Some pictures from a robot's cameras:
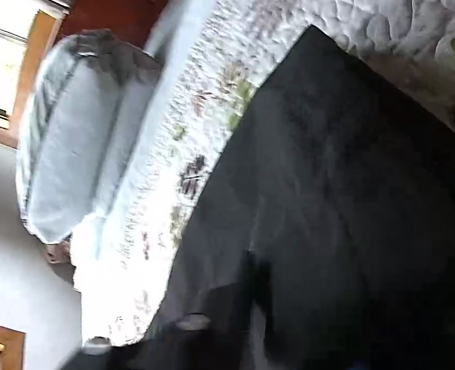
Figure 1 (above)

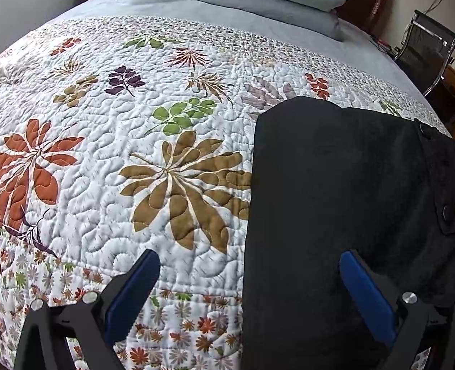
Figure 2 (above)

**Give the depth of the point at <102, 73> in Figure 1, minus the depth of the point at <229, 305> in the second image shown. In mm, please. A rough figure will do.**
851

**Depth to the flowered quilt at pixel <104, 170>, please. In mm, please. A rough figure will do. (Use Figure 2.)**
208

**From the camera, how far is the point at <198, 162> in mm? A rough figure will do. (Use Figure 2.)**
241

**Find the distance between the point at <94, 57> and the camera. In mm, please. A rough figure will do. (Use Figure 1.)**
1037

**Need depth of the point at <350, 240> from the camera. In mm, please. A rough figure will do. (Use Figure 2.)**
126

